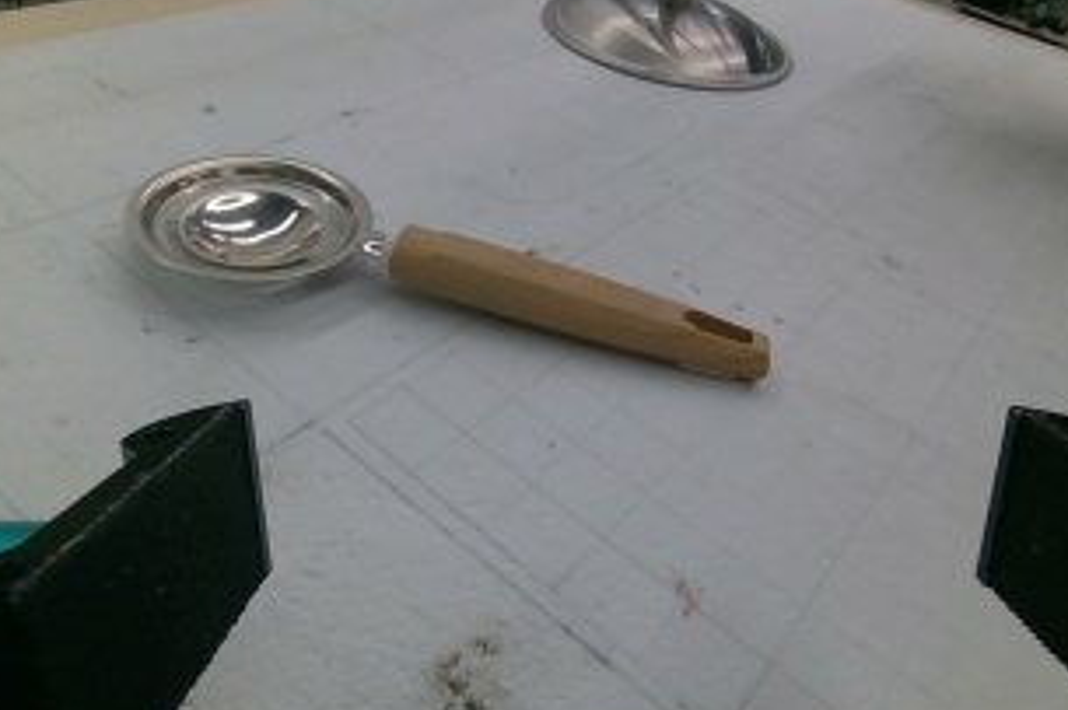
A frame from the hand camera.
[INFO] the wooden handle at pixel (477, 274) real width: 2.0 centimeters.
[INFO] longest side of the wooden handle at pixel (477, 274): 11.7 centimeters.
